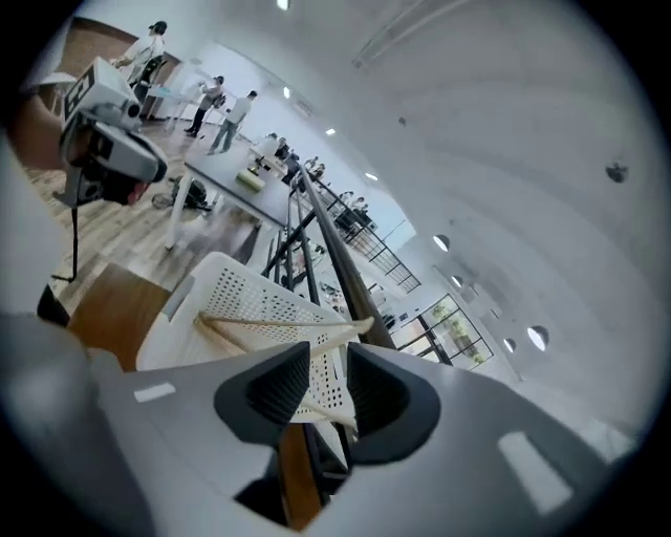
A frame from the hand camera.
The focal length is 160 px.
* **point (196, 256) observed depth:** 123.9 cm
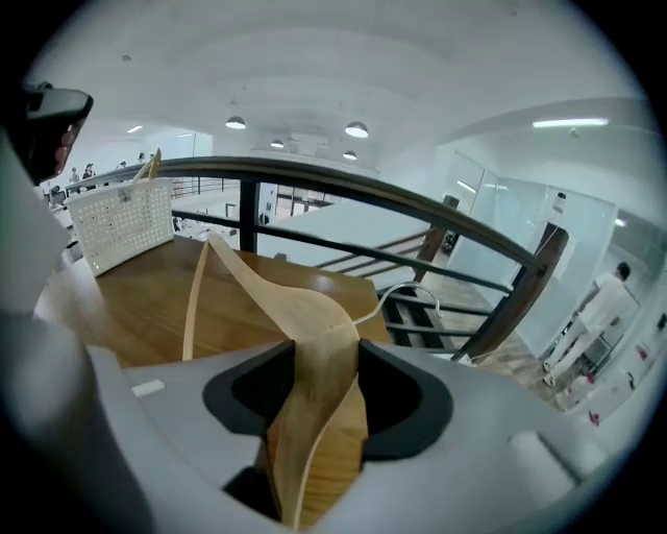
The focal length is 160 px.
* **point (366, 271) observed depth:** 218.7 cm
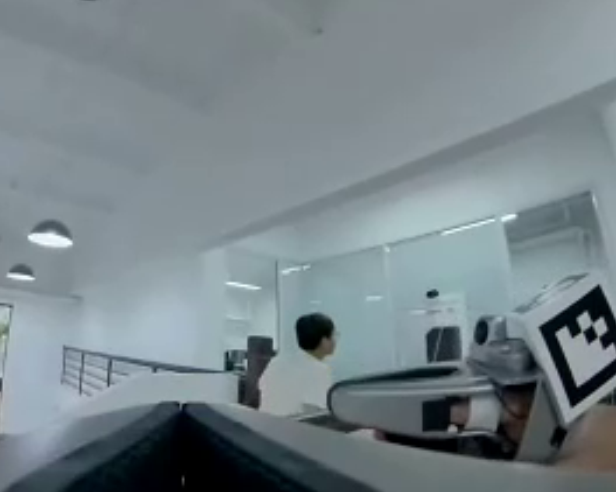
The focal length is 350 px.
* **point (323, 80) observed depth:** 254.2 cm
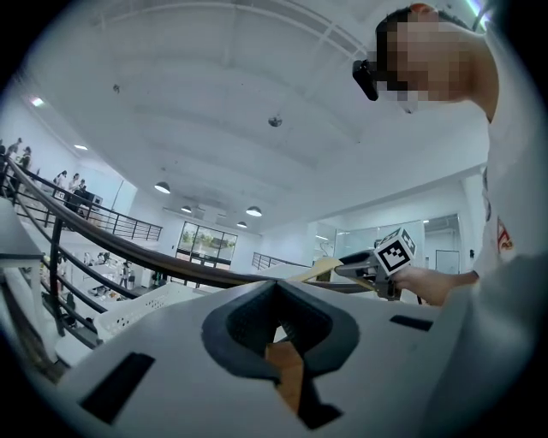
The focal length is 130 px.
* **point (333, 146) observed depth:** 262.2 cm
